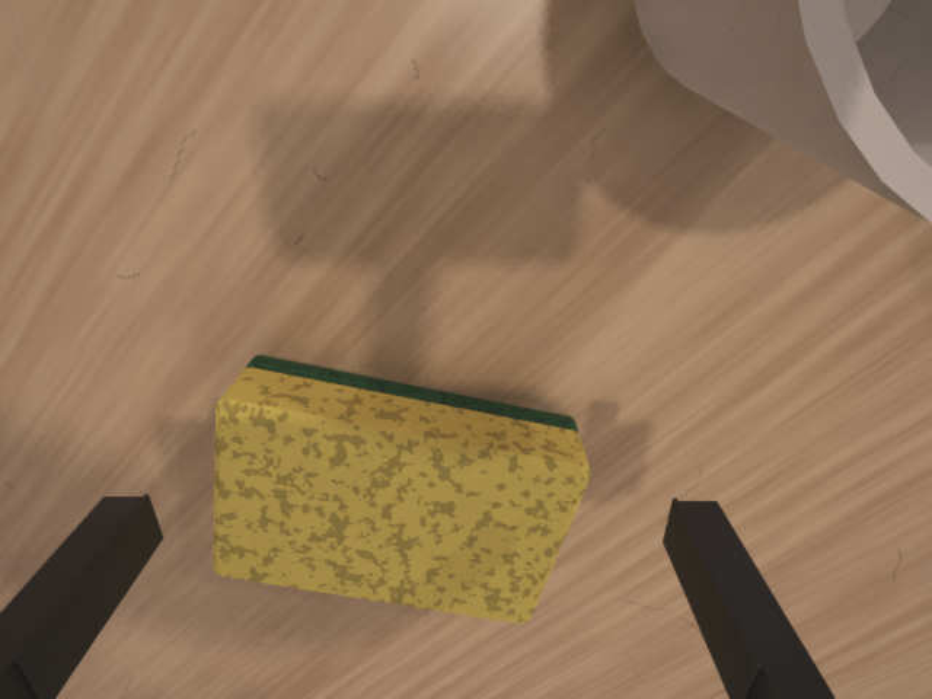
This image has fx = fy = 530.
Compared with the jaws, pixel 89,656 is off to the left.
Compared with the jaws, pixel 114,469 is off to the left.
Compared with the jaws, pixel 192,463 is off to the left.
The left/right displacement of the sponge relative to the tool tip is 0.9 centimetres to the left.
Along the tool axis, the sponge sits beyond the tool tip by 3.0 centimetres.
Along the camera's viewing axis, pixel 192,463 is 16.4 centimetres out.
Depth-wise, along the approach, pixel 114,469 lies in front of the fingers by 5.6 centimetres.
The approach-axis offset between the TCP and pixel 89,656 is 5.7 centimetres.
